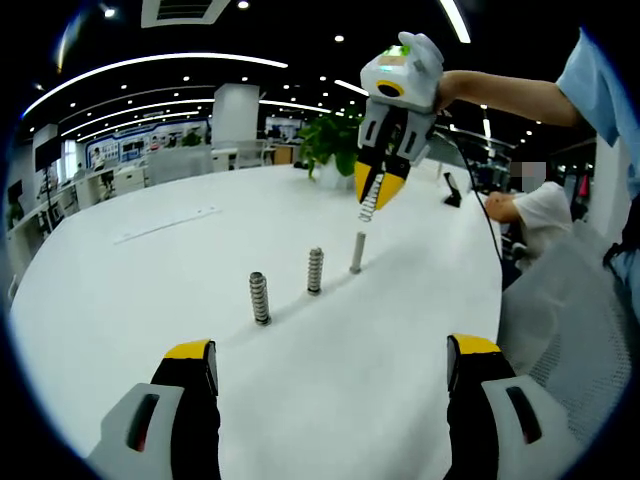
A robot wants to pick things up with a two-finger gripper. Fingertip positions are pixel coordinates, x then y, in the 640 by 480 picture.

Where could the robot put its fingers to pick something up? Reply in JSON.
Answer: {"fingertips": [[306, 266], [324, 280]]}

